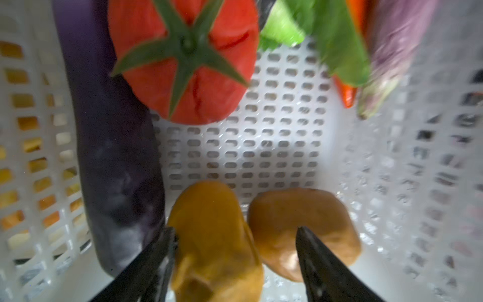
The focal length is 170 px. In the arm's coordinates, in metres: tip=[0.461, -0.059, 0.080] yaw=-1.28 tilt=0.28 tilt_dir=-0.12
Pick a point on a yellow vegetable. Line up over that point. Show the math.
Yellow vegetable: at (218, 269)
Spot straight below the gripper: (236, 239)
Offset right in the picture ≈ -0.010 m
Offset up in the picture ≈ -0.001 m
Picture right, in the arm's axes = (cos(yaw), sin(yaw)) = (cos(-1.28), sin(-1.28)) = (0.287, -0.958)
Picture up, in the arm's axes = (-sin(yaw), cos(yaw)) = (0.958, 0.287)
Move = offset right · picture right + offset up · picture up = -0.010 · (0.287, -0.958) + (-0.001) · (0.958, 0.287) = (-0.004, 0.009) m
New position = tip + move = (0.461, -0.059) + (-0.004, 0.009) = (0.457, -0.050) m
Distance to move = √((-0.004)² + 0.009²) = 0.010 m
Lined up before moving (within 0.02 m)? 0.010 < 0.02, so yes
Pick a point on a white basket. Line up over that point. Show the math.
White basket: at (395, 164)
Spot straight below the gripper: (236, 239)
Offset right in the picture ≈ 0.109 m
Offset up in the picture ≈ 0.031 m
Picture right, in the arm's axes = (cos(yaw), sin(yaw)) = (cos(-1.28), sin(-1.28)) = (0.287, -0.958)
Picture up, in the arm's axes = (-sin(yaw), cos(yaw)) = (0.958, 0.287)
Move = offset right · picture right + offset up · picture up = 0.109 · (0.287, -0.958) + 0.031 · (0.958, 0.287) = (0.061, -0.096) m
New position = tip + move = (0.461, -0.059) + (0.061, -0.096) = (0.522, -0.155) m
Distance to move = √(0.061² + (-0.096)²) = 0.114 m
Lined up before moving (within 0.02 m)? 0.114 ≥ 0.02, so no
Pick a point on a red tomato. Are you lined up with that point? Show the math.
Red tomato: at (212, 97)
Spot straight below the gripper: (236, 239)
Offset right in the picture ≈ -0.011 m
Offset up in the picture ≈ 0.071 m
Picture right, in the arm's axes = (cos(yaw), sin(yaw)) = (cos(-1.28), sin(-1.28)) = (0.287, -0.958)
Picture up, in the arm's axes = (-sin(yaw), cos(yaw)) = (0.958, 0.287)
Move = offset right · picture right + offset up · picture up = -0.011 · (0.287, -0.958) + 0.071 · (0.958, 0.287) = (0.065, 0.031) m
New position = tip + move = (0.461, -0.059) + (0.065, 0.031) = (0.526, -0.028) m
Distance to move = √(0.065² + 0.031²) = 0.072 m
Lined up (within 0.02 m)? 0.072 ≥ 0.02, so no
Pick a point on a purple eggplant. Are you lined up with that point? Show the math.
Purple eggplant: at (119, 168)
Spot straight below the gripper: (236, 239)
Offset right in the picture ≈ -0.065 m
Offset up in the picture ≈ 0.035 m
Picture right, in the arm's axes = (cos(yaw), sin(yaw)) = (cos(-1.28), sin(-1.28)) = (0.287, -0.958)
Picture up, in the arm's axes = (-sin(yaw), cos(yaw)) = (0.958, 0.287)
Move = offset right · picture right + offset up · picture up = -0.065 · (0.287, -0.958) + 0.035 · (0.958, 0.287) = (0.015, 0.072) m
New position = tip + move = (0.461, -0.059) + (0.015, 0.072) = (0.476, 0.013) m
Distance to move = √(0.015² + 0.072²) = 0.074 m
Lined up (within 0.02 m)? 0.074 ≥ 0.02, so no
